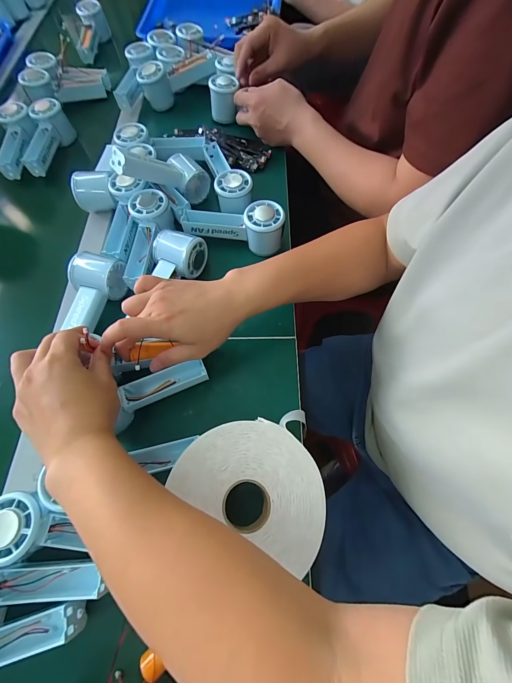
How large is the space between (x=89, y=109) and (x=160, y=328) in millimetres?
629

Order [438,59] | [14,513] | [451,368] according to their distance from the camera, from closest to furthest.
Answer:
[451,368] < [14,513] < [438,59]

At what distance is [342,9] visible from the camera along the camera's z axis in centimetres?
81.6

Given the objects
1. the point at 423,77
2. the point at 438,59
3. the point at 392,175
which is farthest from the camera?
the point at 392,175

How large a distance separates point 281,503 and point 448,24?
48.6 centimetres

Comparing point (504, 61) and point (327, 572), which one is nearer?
point (504, 61)

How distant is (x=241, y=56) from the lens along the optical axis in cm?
50.0

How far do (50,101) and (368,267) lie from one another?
2.085 feet

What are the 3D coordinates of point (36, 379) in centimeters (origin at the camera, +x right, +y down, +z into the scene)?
(-18.8, 3.3, 25.3)

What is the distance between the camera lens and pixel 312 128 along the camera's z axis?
47.0cm

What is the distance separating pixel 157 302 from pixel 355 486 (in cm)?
46.8

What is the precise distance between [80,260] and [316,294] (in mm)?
319

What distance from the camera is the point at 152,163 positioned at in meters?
0.420

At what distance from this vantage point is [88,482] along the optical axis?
21.0 cm

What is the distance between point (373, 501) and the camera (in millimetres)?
504

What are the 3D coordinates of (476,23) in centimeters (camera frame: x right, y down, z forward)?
(19.2, -27.8, 25.7)

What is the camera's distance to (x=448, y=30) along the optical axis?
0.926 feet

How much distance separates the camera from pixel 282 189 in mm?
534

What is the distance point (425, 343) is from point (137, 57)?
0.758 metres

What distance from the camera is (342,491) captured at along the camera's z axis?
52.9 centimetres

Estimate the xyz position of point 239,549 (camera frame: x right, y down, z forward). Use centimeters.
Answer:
(-1.0, 13.3, 18.9)

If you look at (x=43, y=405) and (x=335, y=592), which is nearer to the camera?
(x=43, y=405)

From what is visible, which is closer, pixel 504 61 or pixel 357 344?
pixel 504 61
